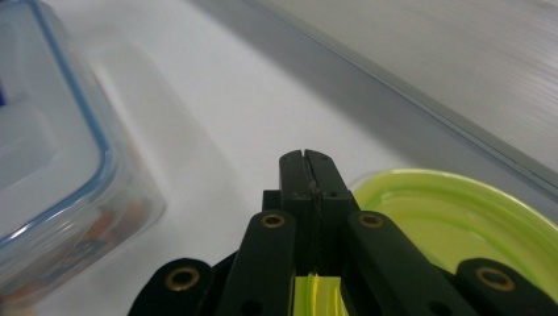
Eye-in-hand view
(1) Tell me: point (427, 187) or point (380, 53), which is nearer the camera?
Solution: point (427, 187)
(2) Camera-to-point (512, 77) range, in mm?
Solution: 189
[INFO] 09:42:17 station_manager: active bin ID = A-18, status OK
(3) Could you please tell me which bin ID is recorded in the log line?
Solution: Bin ID A-18
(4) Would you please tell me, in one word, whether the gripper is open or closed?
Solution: Closed
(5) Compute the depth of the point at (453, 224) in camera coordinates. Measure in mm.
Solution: 162
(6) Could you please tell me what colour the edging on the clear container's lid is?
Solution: The edging on the lid is blue.
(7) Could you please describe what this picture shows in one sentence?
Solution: A black robotic gripper is held above a pale surface, with a shiny yellow-green round object on the right and a clear plastic container with a blue-edged lid on the left.
